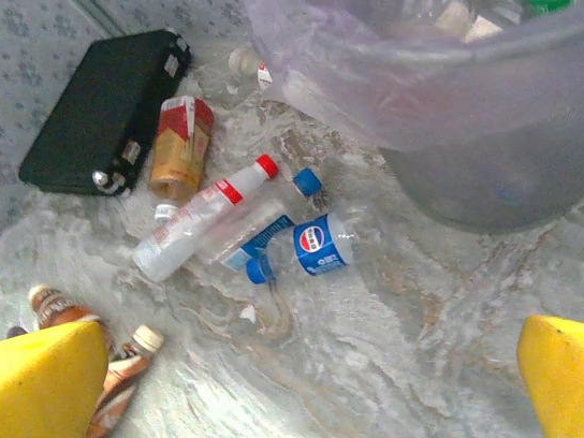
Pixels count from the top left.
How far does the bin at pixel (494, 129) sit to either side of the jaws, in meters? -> right: 0.094
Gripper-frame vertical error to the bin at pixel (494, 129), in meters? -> up: 0.005
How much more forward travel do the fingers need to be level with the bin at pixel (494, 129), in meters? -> 0.134
